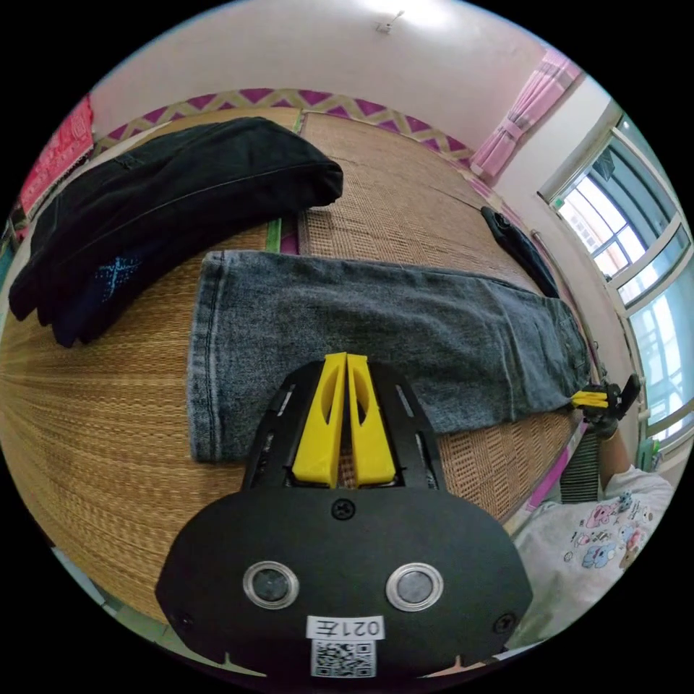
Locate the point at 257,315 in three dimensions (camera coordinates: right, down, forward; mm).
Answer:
(-73, -29, 146)

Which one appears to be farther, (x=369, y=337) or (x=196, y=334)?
(x=369, y=337)

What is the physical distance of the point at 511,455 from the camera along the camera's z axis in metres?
0.200

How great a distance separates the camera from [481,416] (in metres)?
0.192

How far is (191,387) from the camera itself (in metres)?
0.112

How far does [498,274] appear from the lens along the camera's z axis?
34.4 cm

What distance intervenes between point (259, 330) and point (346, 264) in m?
0.106

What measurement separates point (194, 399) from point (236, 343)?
0.162ft

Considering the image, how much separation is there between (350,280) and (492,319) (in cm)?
21.1

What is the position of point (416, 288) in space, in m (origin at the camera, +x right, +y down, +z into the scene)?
(0.074, -0.073, 0.219)

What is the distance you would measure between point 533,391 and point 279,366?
13.97 inches

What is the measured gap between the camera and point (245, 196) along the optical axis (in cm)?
14.0

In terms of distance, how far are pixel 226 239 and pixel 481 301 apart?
32.9 cm

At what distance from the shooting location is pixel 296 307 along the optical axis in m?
0.156

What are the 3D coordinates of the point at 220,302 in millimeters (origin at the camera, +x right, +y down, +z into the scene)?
(-103, -39, 136)

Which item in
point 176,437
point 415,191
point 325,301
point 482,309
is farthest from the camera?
point 415,191

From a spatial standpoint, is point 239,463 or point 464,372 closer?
point 239,463

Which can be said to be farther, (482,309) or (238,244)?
(482,309)

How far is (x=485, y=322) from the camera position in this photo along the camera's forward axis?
0.237 m

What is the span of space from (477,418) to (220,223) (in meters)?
0.324

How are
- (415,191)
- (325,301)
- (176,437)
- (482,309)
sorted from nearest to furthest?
(176,437)
(325,301)
(482,309)
(415,191)

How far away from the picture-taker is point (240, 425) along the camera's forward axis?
11.9 cm

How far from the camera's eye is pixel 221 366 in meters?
0.124
